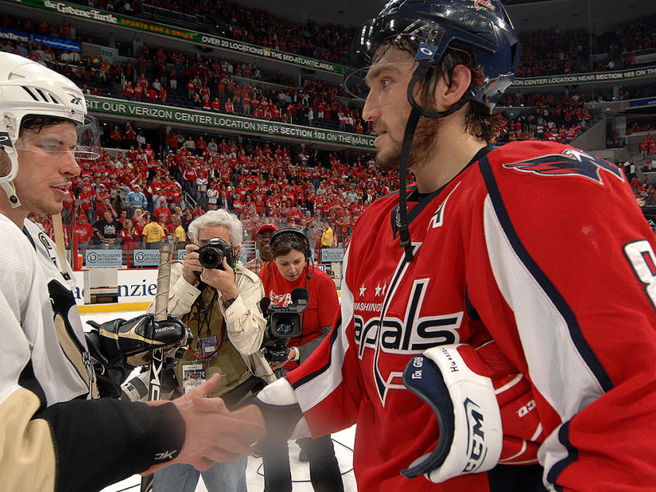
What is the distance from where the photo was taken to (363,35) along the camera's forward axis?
125 cm

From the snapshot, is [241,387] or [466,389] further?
[241,387]

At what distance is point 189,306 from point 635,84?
97.7ft

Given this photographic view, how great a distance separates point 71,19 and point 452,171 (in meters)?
19.8

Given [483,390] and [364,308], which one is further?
[364,308]

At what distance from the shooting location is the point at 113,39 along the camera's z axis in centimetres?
1725

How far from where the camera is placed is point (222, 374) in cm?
227

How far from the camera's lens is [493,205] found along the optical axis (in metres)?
0.80

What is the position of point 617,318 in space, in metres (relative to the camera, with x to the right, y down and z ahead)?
(0.39, 0.10, 0.63)

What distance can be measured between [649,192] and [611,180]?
23.3m

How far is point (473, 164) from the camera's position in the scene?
0.93 metres

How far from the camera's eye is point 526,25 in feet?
90.1

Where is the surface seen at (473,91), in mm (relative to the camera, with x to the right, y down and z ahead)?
(337, -357, 1072)

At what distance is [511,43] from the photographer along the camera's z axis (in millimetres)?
1136

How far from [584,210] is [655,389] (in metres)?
0.26

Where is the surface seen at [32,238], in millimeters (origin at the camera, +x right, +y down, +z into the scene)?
(-893, -22, 1407)

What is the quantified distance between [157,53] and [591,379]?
19856 millimetres

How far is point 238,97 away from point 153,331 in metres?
17.6

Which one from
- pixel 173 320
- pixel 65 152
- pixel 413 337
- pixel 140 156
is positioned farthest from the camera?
pixel 140 156

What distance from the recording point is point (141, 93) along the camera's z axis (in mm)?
15789

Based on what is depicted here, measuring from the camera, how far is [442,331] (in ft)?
2.87

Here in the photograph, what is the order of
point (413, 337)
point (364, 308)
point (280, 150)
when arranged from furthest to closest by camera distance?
point (280, 150), point (364, 308), point (413, 337)

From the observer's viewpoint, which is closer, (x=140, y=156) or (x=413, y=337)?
(x=413, y=337)
